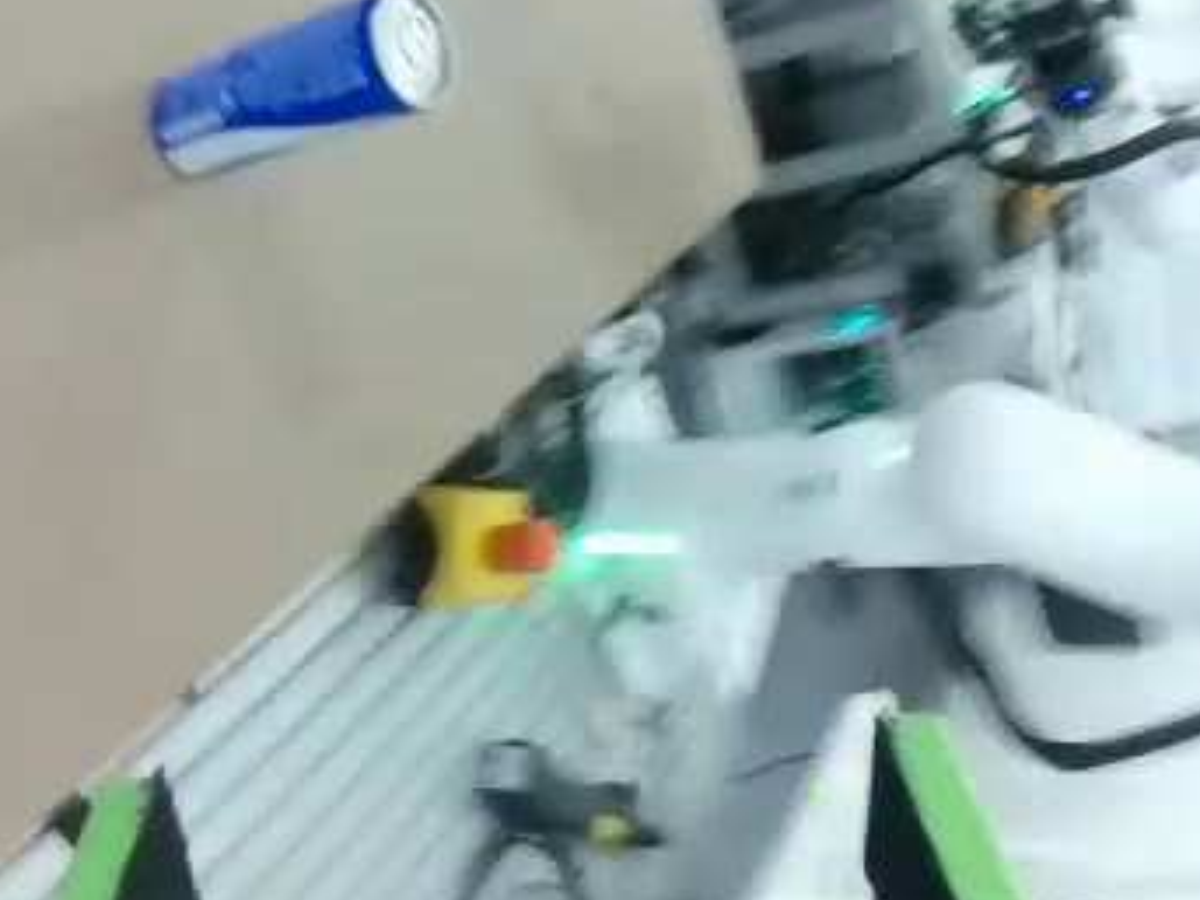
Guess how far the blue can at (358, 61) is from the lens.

0.473 metres

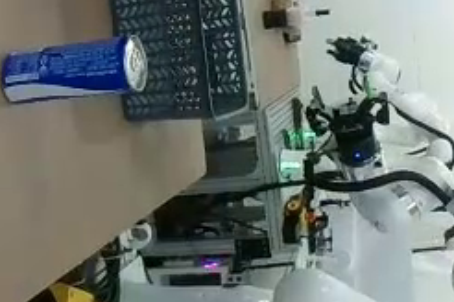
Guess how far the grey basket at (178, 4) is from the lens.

0.831 metres

